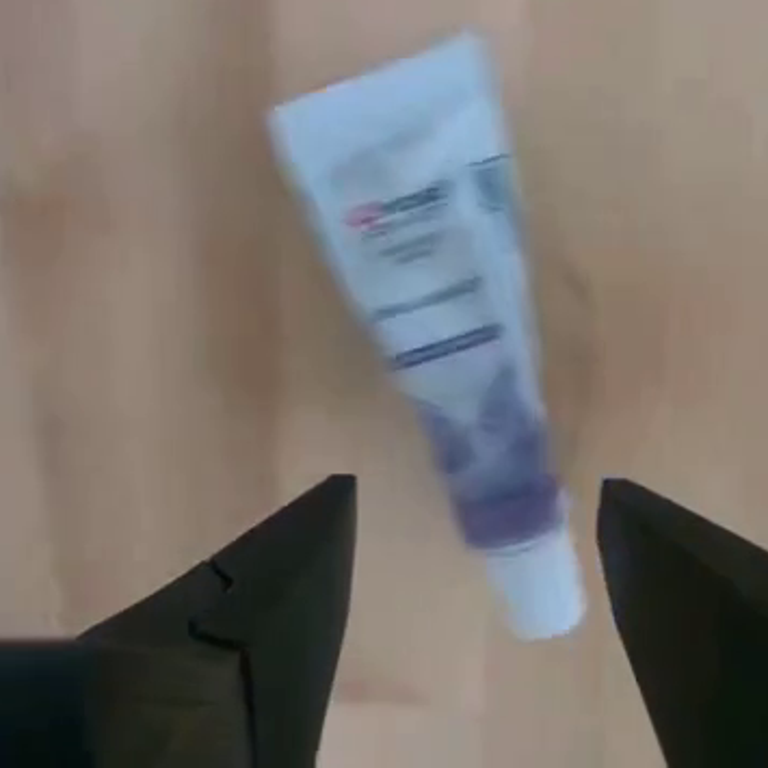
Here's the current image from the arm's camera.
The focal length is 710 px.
Q: Is the white cap at (533, 570) farther from the left or right edge of the photo?
[1] right
[2] left
A: 2
Q: If I stand where the camera is, which way do I move my hand to go from the tube to the white cap at (533, 570), right or left?
[1] right
[2] left
A: 1
Q: If you index the photo as a matrix with rows counted from the top, does the tube sit in a later row than the white cap at (533, 570)?
[1] yes
[2] no
A: 2
Q: Which of the white cap at (533, 570) or the tube survives longer if the picture is cropped upward from its bottom?
[1] the tube
[2] the white cap
A: 1
